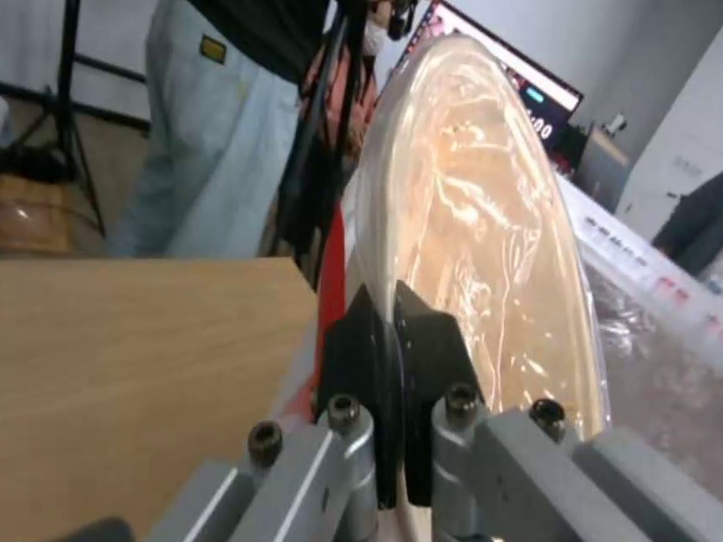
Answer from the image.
> How far into the scene is the surface at (442, 411), counting from the camera?
Options: 52 mm | 28 mm | 15 mm | 97 mm
97 mm
> Does the camera see the surface at (232, 20) at a greater distance than the surface at (371, 474)?
Options: No | Yes
Yes
> Please report the distance between the lens and the surface at (128, 120).
Options: 6672 mm | 2255 mm | 3879 mm | 11477 mm
2255 mm
> Which is the far one, the surface at (628, 372) or the surface at (451, 282)?
Options: the surface at (451, 282) | the surface at (628, 372)
the surface at (628, 372)
> Give me the range from the camera to the surface at (667, 426).
Options: 191 mm | 314 mm
314 mm
